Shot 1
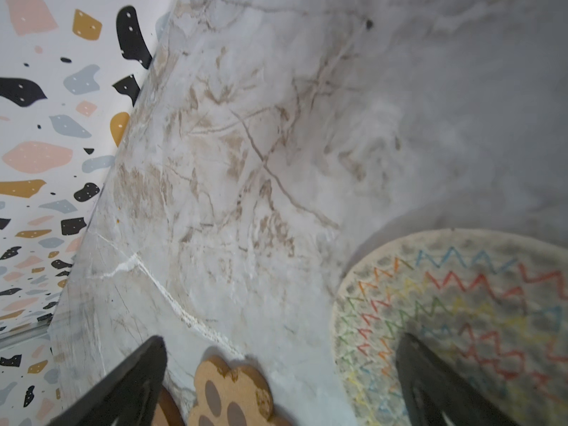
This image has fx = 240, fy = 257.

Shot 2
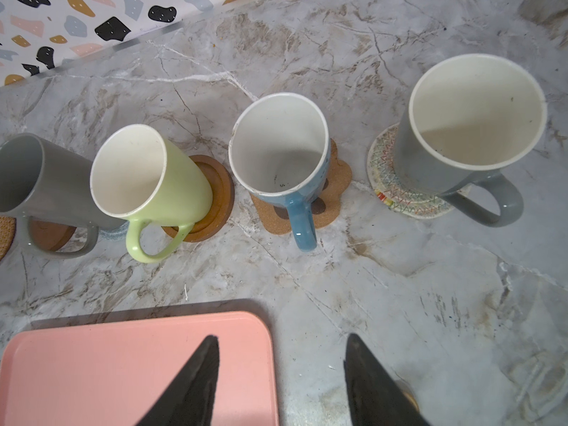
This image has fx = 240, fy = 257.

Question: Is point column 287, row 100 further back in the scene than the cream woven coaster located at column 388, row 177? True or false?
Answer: false

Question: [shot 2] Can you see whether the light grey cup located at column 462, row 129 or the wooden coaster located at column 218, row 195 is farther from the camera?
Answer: the wooden coaster

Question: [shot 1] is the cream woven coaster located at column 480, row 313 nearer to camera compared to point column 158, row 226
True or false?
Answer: true

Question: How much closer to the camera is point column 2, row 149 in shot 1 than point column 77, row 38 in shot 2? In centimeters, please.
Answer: 17.1 cm

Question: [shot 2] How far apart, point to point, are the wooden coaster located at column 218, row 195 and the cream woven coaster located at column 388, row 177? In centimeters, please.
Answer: 20.2 cm

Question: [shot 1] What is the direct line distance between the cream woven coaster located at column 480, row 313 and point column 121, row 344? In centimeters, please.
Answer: 38.8 cm

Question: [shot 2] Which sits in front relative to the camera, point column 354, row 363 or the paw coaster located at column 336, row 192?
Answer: point column 354, row 363

